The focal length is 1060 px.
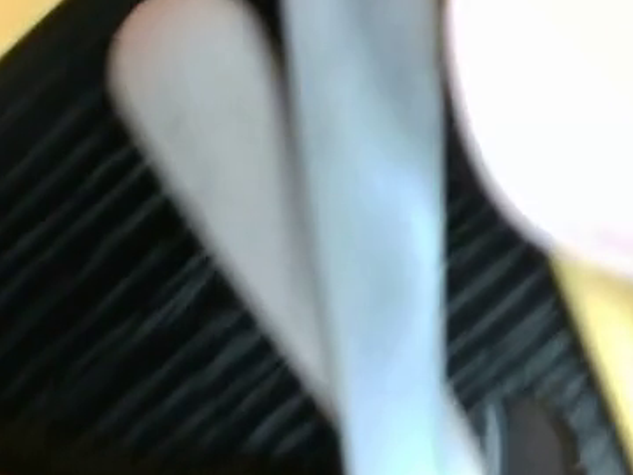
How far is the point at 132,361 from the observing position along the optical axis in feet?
0.524

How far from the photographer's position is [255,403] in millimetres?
162

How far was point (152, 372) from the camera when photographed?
16.0 cm

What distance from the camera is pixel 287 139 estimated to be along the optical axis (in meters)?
0.151

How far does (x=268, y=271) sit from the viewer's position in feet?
0.508

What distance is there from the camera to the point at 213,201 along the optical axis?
6.01 inches
